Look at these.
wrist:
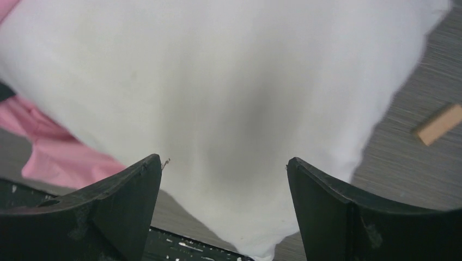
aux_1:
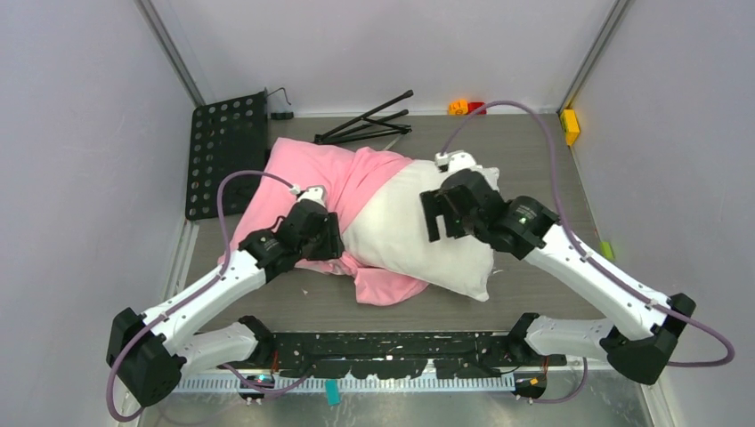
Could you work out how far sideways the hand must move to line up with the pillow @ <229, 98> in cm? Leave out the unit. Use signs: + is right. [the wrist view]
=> 0.4
